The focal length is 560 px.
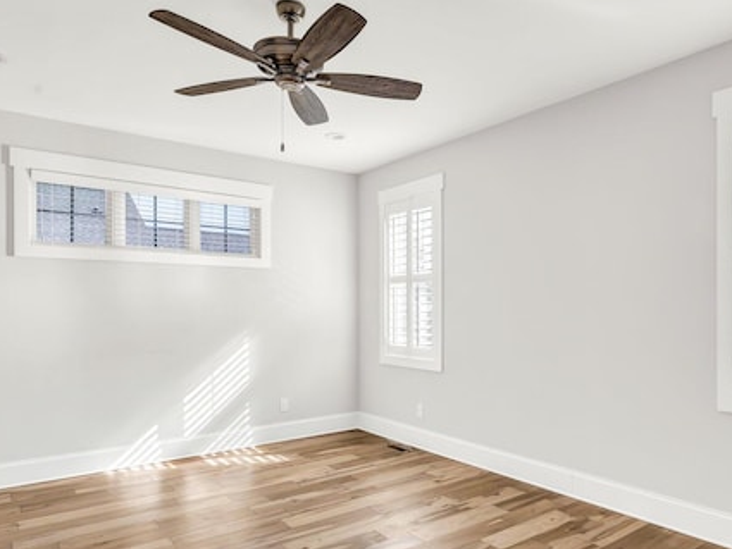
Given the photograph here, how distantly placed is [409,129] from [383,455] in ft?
9.31

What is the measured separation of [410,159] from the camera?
5.45m

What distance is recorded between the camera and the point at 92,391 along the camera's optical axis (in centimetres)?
472

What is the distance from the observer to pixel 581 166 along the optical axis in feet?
12.5

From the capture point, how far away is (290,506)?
3.78 meters

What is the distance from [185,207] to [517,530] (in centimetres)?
389

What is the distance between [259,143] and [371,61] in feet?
6.63

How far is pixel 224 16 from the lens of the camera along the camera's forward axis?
9.71 ft

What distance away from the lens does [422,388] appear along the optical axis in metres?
5.19

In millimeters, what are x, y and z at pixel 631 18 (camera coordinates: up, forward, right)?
(1315, 2808, 1363)

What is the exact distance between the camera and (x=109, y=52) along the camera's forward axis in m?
3.42

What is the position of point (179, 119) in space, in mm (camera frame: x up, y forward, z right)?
(1194, 4559, -1423)

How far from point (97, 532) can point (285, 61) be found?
2914mm

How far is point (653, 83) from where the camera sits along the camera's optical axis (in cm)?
336

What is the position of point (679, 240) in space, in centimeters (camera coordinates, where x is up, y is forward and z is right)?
(21, 318, 187)

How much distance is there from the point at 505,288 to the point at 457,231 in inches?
29.9

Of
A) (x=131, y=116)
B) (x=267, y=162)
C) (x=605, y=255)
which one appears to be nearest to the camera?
(x=605, y=255)

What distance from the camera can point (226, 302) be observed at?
5365mm

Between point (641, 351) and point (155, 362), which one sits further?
point (155, 362)

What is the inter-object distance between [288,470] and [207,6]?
134 inches

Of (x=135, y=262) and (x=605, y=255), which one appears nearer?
(x=605, y=255)

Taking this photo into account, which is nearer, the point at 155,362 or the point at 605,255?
the point at 605,255

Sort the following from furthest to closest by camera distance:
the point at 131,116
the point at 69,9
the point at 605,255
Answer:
the point at 131,116, the point at 605,255, the point at 69,9
